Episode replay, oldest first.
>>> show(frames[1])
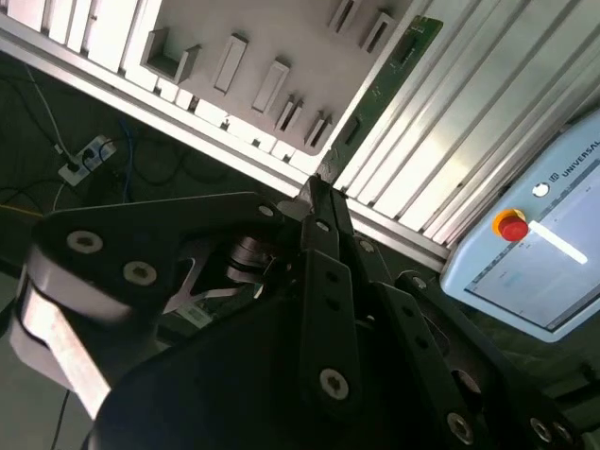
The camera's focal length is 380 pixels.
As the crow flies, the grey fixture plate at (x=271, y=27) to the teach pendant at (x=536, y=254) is 40.8 cm.
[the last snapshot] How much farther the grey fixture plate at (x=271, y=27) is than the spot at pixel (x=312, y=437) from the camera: 29.7 cm.
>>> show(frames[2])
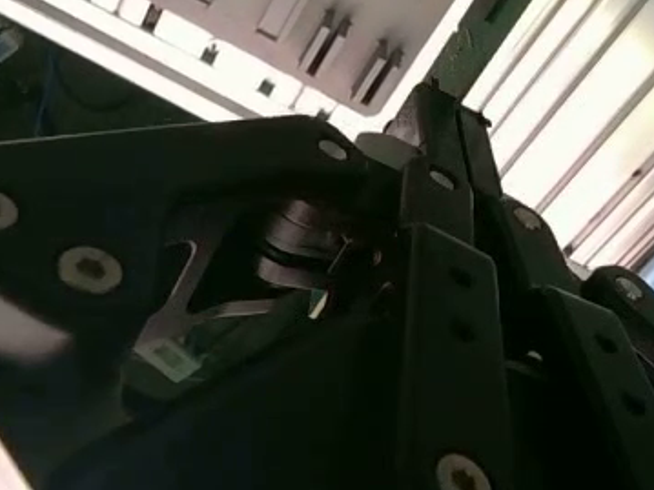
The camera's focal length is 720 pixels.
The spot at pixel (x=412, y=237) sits 10.0 cm from the camera.
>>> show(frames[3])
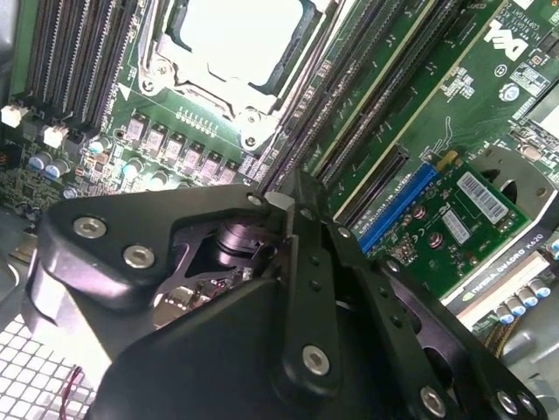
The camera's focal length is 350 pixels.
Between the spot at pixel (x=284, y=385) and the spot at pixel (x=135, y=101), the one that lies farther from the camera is the spot at pixel (x=135, y=101).
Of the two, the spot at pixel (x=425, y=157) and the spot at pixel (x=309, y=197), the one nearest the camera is the spot at pixel (x=309, y=197).
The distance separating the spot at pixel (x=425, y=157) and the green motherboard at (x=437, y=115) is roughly 2.2 cm.
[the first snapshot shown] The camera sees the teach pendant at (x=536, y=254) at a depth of 46.4 cm.
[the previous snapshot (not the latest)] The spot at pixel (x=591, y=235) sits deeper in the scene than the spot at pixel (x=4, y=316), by 42.2 cm.
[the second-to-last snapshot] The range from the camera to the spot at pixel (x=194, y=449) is 6.8 cm.
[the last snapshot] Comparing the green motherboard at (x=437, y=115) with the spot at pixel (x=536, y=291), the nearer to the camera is the green motherboard at (x=437, y=115).
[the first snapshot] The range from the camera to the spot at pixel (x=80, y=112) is 124.4 cm.
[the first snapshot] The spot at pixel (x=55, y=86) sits 120.2 cm from the camera.
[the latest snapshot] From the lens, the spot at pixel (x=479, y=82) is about 15.7 cm away.
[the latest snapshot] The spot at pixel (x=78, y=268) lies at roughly 6.7 cm from the camera.
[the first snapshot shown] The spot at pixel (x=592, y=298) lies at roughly 50.2 cm from the camera.
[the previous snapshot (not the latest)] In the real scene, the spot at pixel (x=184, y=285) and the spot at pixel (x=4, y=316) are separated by 3.2 cm, point to point.
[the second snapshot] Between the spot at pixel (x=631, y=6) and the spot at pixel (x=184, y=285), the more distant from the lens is the spot at pixel (x=631, y=6).
